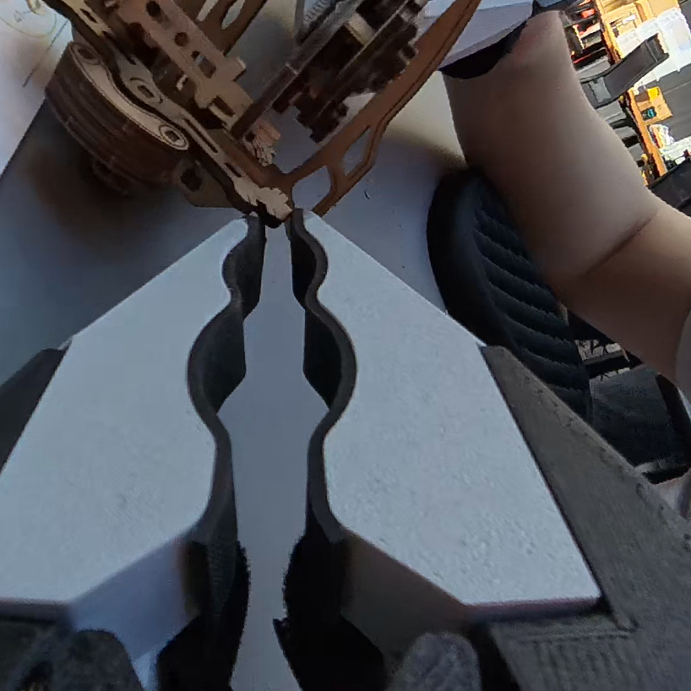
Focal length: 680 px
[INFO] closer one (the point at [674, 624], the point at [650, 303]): point at [674, 624]
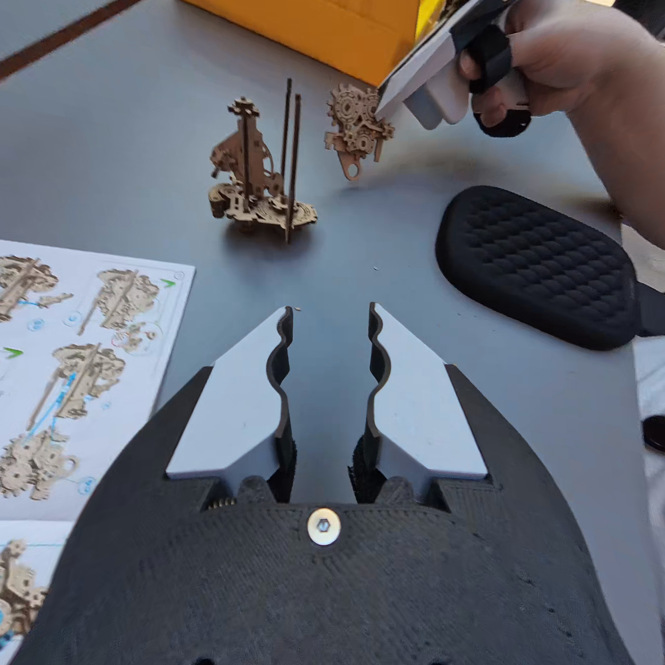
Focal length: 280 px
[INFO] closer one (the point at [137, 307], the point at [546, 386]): point at [137, 307]
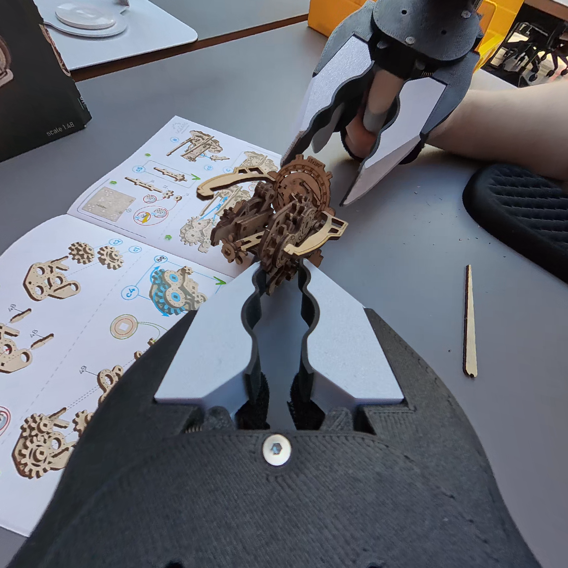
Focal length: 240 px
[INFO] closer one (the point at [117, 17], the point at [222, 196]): point at [222, 196]
